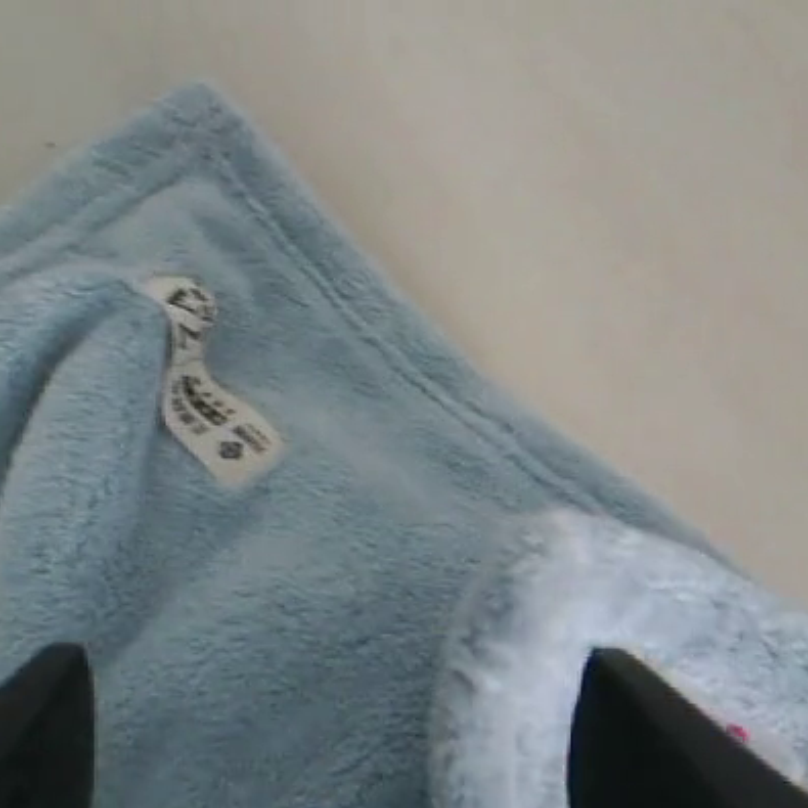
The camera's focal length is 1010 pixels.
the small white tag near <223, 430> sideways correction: 2.8 cm left
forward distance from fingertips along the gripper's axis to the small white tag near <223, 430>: 13.0 cm
